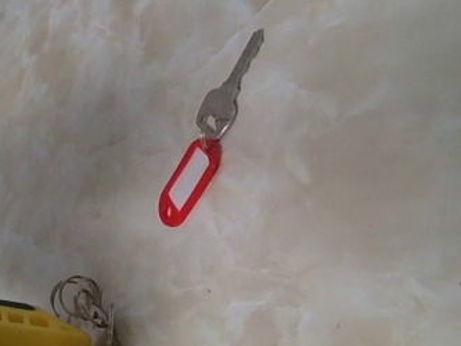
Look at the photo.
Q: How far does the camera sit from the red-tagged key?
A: 25.7 cm
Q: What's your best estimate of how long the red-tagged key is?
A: 4.9 cm
